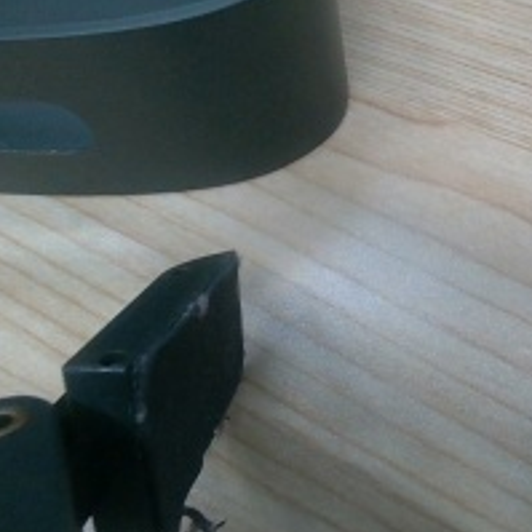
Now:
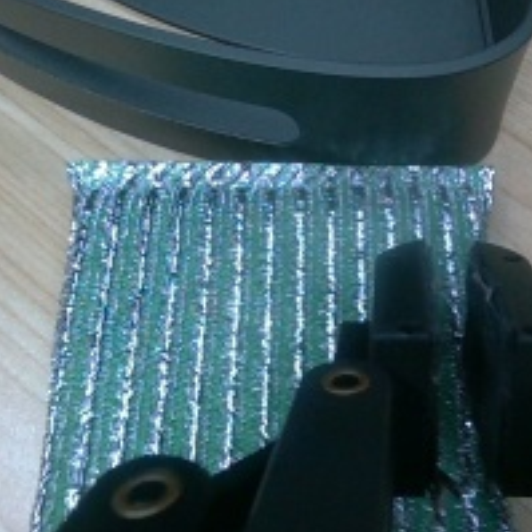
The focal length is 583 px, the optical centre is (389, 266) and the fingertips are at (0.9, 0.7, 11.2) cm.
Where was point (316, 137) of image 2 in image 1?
[117, 134]
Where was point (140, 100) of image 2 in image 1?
out of view
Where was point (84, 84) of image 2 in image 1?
out of view
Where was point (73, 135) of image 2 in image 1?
out of view
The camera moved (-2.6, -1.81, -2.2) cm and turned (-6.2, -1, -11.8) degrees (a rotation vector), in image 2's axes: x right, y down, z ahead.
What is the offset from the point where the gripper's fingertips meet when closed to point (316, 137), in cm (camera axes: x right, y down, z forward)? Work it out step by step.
In image 1: (117, 134)
Lens distortion: small
With the camera's turn undone = (117, 134) rotated by (6.2, 1, 11.8) degrees = (160, 13)
Disparity in x = 160 - 316 = -156 px
Pixels from centre = 160 - 389 = -229 px
Depth = (focal length · move right - pixels from centre · move ahead) / disparity = (583 · (-2.6) - (-229) · (-2.2)) / (-156) = (-1515.8 - 503.8) / (-156) = -2019.6 / (-156) = 12.9 cm
Right of the camera = (x - centre x) · depth / focal length = (316 - 389) · 12.9 / 583 = -1.6 cm
Down from the camera = (y - centre y) · depth / focal length = (137 - 266) · 12.9 / 583 = -2.9 cm
From the fingertips = (right, down, depth) - fingertips = (-1.6, -2.9, 12.9) - (0.9, 0.7, 11.2) = (-2.5, -3.6, 1.7) cm
Would closing now pinch that exact spot? no
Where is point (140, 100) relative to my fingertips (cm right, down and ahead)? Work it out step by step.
In image 1: out of view, so can't triangulate
Depth ≈ 13.2 cm
Right of the camera = (x - centre x) · depth / focal length = (140 - 389) · 13.2 / 583 = -5.6 cm
Down from the camera = (y - centre y) · depth / focal length = (100 - 266) · 13.2 / 583 = -3.8 cm
From the fingertips = (right, down, depth) - fingertips = (-5.6, -3.8, 13.2) - (0.9, 0.7, 11.2) = (-6.5, -4.5, 2.0) cm
Would closing now pinch that exact spot? no
